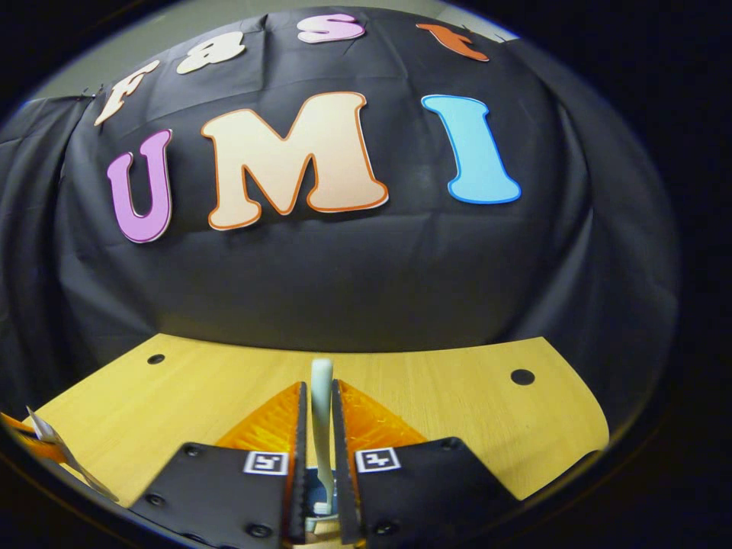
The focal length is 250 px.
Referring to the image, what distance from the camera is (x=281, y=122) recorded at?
0.406 m

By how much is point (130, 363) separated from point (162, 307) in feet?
0.722

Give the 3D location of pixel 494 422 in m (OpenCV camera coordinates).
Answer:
(0.229, 0.264, 0.288)

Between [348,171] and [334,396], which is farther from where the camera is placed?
[348,171]

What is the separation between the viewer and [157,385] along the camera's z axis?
33.3 cm

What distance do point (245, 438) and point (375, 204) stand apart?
0.463 metres

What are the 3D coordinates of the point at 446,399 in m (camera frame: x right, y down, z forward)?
(0.156, 0.246, 0.370)

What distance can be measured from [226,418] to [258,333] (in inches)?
10.97

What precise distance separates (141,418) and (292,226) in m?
0.551

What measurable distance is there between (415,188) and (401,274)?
198 mm

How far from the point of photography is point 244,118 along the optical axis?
0.388 metres

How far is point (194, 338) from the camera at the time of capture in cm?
54.3

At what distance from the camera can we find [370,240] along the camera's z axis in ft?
1.583

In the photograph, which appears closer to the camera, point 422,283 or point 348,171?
point 348,171

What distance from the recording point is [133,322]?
1.445 feet

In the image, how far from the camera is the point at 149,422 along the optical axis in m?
0.223

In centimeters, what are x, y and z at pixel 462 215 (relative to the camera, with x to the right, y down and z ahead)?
(20.3, -13.6, 46.5)

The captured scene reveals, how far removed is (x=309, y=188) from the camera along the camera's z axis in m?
0.453

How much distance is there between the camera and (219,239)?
1.567 feet

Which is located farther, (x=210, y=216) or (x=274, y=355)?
(x=274, y=355)

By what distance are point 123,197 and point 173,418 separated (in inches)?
22.99
